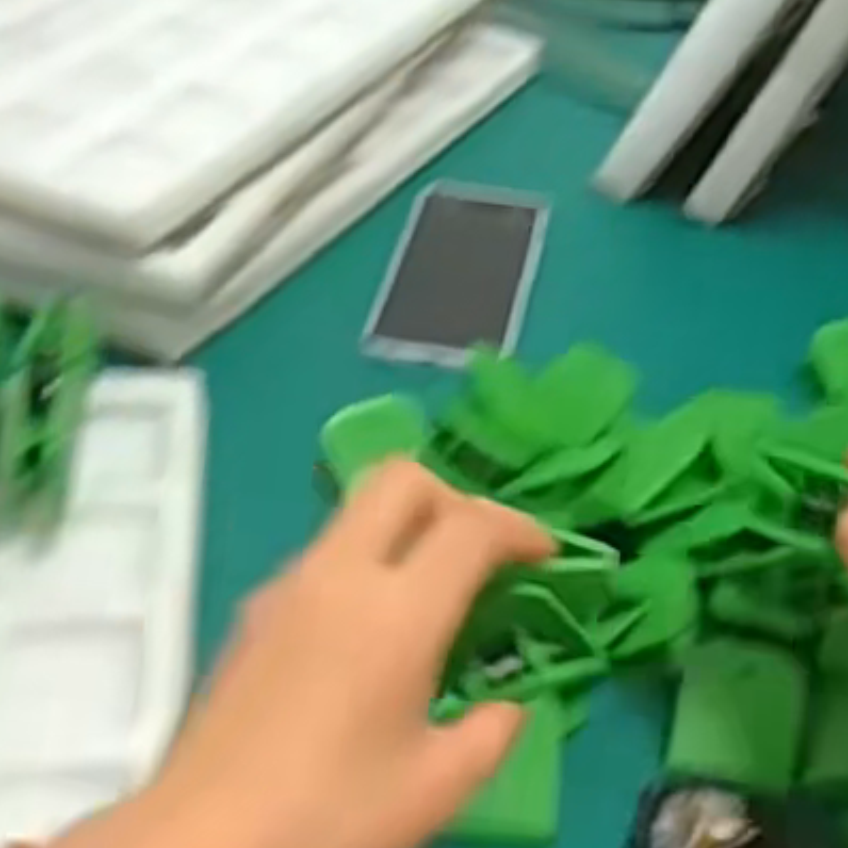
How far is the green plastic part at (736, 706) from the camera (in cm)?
53.4
